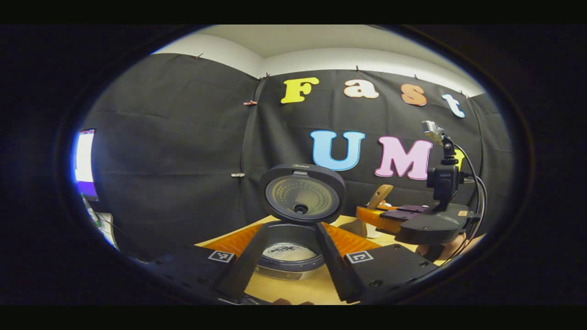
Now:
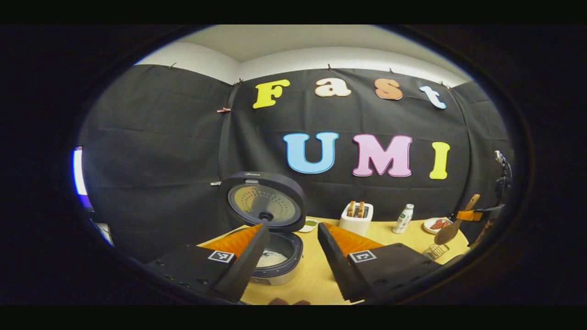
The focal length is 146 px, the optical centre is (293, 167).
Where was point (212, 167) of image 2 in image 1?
[235, 159]
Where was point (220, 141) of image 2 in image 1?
[244, 133]
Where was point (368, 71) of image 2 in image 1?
[394, 76]
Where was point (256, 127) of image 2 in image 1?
[283, 122]
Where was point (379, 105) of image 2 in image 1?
[405, 110]
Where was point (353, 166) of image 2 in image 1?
[376, 166]
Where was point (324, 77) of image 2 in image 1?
[353, 78]
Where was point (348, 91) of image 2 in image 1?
[376, 94]
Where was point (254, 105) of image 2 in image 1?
[282, 100]
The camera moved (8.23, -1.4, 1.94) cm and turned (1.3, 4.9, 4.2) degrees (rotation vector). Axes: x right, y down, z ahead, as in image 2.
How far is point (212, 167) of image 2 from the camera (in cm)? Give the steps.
In image 1: (235, 159)
Lens distortion: too large to triangulate
Estimated depth ≈ 103.8 cm
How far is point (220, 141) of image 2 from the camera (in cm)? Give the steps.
In image 1: (244, 133)
Lens distortion: too large to triangulate
Estimated depth ≈ 108.8 cm
